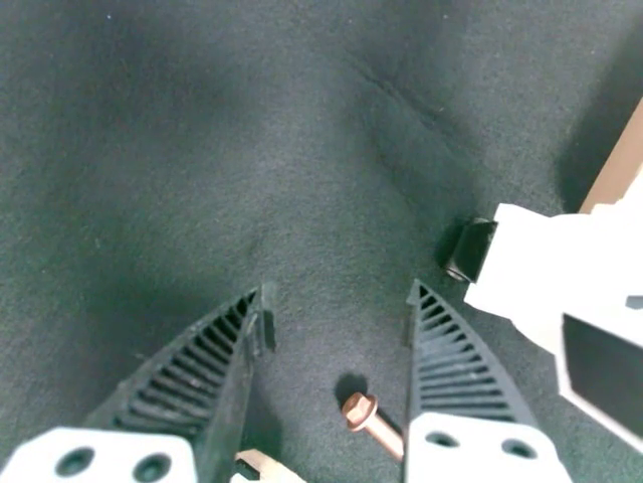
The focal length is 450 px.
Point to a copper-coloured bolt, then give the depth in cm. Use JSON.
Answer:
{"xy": [360, 411], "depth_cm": 21.8}

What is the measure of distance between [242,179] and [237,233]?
1.15 inches

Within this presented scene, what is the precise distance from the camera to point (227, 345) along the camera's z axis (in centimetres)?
10.7

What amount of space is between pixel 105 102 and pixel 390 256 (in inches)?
6.67

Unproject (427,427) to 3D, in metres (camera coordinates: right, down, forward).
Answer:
(0.019, 0.033, 0.080)

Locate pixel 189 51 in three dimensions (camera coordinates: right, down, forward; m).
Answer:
(-0.072, -0.101, 0.247)

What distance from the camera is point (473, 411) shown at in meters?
0.085

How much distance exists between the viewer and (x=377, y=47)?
0.257 meters

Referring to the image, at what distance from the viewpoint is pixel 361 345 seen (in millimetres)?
230

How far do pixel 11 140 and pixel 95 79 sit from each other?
0.052 metres

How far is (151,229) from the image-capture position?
230 millimetres

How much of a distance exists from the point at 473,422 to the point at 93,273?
201mm

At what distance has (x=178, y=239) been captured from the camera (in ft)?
0.758

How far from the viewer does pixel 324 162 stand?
244 mm

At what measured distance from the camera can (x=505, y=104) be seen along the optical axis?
10.13 inches
